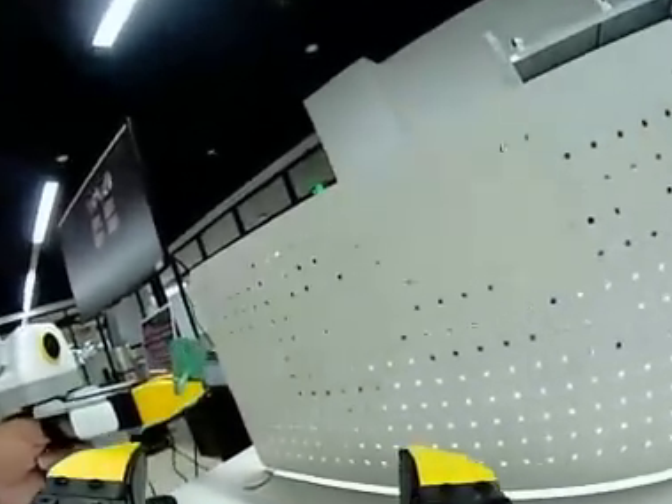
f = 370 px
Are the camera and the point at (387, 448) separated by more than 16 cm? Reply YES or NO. YES.
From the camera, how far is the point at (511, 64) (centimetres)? 181 cm.
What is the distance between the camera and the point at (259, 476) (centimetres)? 55 cm.
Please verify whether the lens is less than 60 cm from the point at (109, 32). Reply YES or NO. NO.
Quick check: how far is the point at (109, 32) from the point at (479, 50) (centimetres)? 246 cm.
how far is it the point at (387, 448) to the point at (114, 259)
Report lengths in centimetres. 76 cm.
